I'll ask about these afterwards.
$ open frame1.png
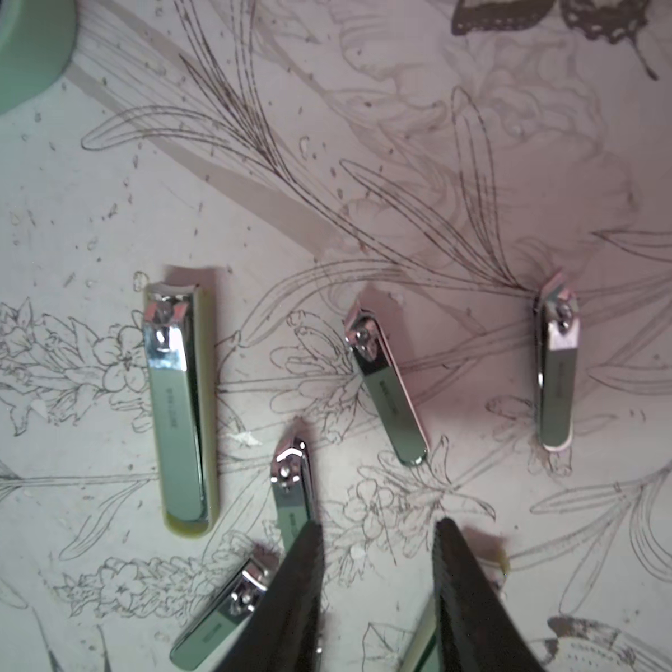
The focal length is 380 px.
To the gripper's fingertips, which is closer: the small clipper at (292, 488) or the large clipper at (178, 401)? the small clipper
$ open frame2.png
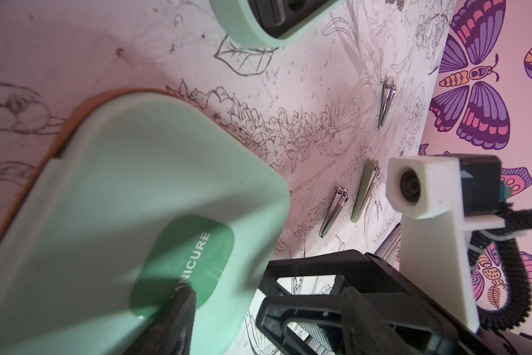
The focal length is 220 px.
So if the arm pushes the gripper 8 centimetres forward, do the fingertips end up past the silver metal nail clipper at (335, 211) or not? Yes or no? no
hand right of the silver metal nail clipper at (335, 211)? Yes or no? no
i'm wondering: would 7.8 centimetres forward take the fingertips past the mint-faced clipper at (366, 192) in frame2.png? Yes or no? no
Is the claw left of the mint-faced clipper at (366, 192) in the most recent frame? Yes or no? yes
